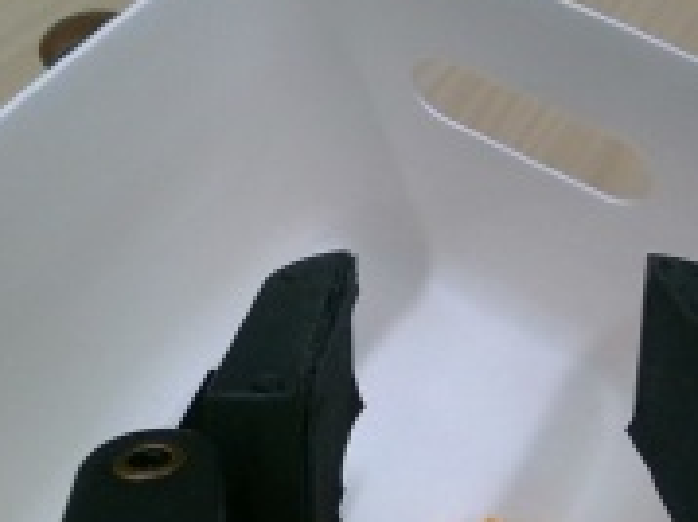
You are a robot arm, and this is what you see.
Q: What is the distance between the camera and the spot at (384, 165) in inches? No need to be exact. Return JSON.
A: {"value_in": 12}
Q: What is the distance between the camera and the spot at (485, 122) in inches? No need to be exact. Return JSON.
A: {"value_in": 16}
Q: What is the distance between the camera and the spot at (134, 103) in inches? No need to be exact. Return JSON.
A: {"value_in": 9}
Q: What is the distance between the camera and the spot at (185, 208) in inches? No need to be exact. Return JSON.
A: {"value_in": 11}
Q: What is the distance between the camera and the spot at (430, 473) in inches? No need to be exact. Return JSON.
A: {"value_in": 12}
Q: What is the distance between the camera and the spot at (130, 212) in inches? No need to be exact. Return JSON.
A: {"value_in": 10}
